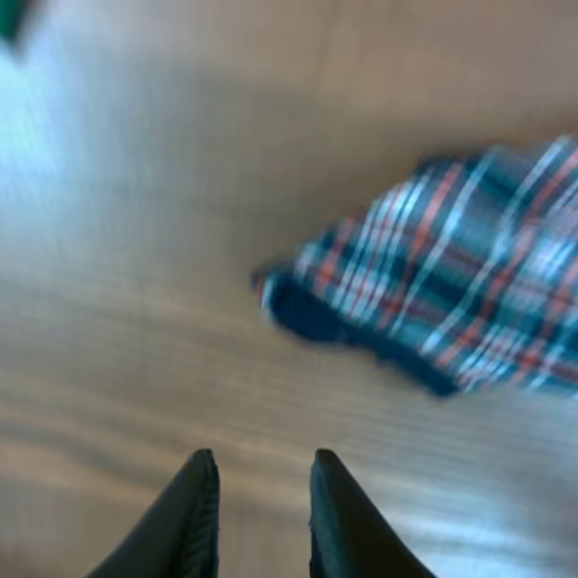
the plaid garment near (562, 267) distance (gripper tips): 11.8 in.
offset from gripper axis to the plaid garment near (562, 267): 7.3 in to the right; 2.3 in down.
